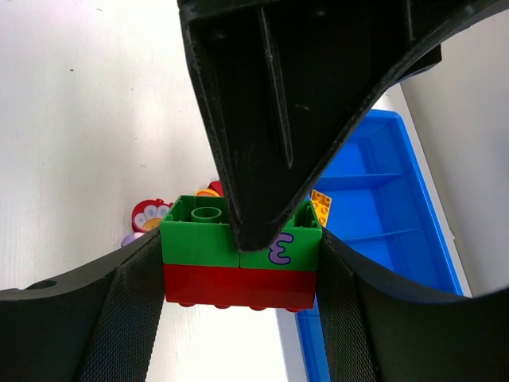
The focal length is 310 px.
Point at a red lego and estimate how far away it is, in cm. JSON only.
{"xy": [221, 286], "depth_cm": 12.7}
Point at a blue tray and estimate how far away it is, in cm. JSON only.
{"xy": [382, 215], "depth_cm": 48.1}
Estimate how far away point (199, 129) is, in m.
0.43
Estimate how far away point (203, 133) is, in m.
0.43
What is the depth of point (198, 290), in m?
0.13
